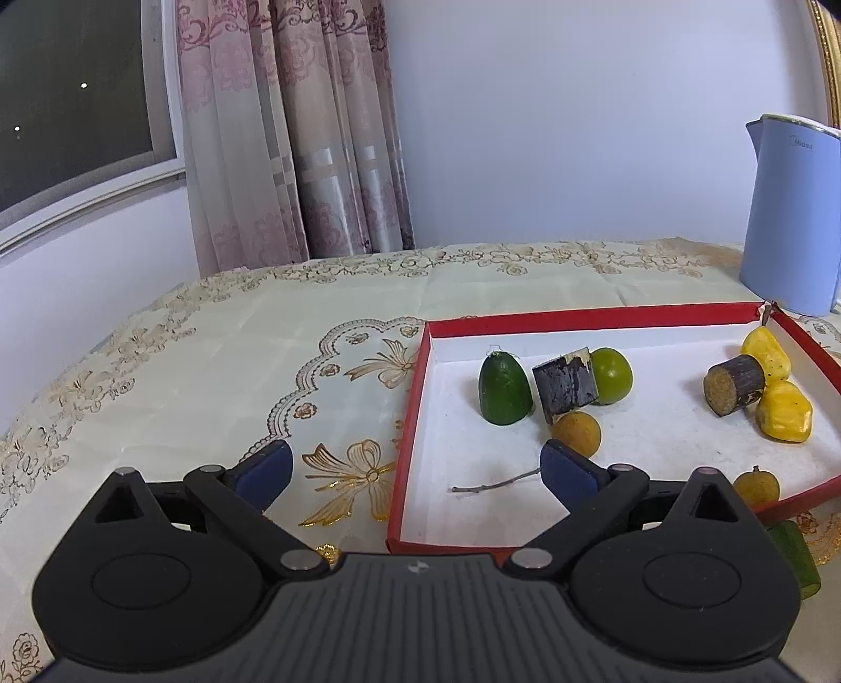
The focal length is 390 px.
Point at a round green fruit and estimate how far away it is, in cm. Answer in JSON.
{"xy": [612, 374], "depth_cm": 21.9}
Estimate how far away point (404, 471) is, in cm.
18.0
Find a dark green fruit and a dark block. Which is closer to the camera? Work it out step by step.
Dark green fruit: pixel (504, 389), depth: about 22.4 cm
Dark block: pixel (565, 387), depth: about 20.3 cm
Compare the depths: 20.3 < 22.4
Closer: dark block
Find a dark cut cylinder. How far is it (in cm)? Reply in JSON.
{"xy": [733, 384], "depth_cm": 18.6}
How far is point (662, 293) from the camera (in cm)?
36.7
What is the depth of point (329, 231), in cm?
87.6
